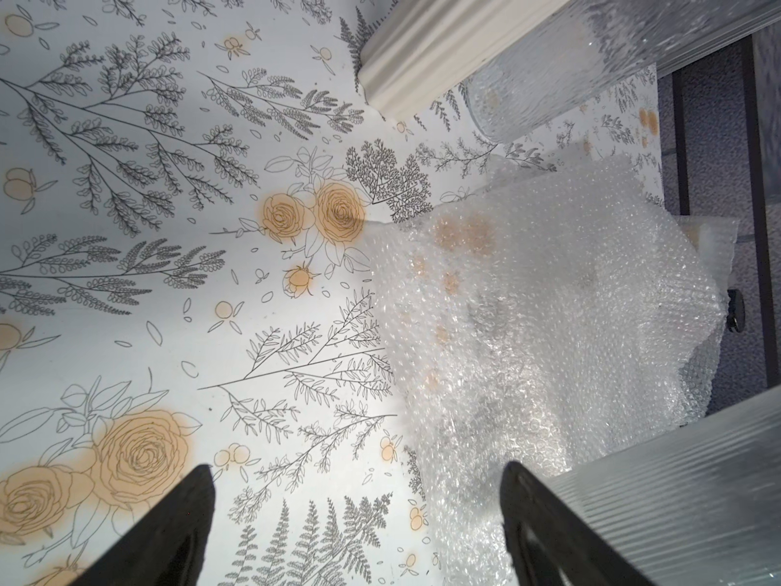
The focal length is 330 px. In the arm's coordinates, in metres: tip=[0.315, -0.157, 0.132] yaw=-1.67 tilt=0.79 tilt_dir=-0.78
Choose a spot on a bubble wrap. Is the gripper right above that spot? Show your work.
Bubble wrap: at (509, 255)
Spot straight below the gripper: (248, 405)
Error right in the picture ~ 0.246 m
Error up in the picture ~ 0.109 m
Picture right, in the arm's axes = (cos(yaw), sin(yaw)) = (cos(-1.67), sin(-1.67)) = (-0.099, -0.995)
Picture up, in the arm's axes = (-sin(yaw), cos(yaw)) = (0.995, -0.099)
Move = error right * picture right + error up * picture up = 0.246 * (-0.099, -0.995) + 0.109 * (0.995, -0.099) = (0.084, -0.256) m
Target = tip + move = (0.315, -0.157) + (0.084, -0.256) = (0.399, -0.413) m
Length of the move = sqrt(0.084**2 + (-0.256)**2) = 0.269 m
Lined up (within 0.02 m)? 0.269 >= 0.02, so no
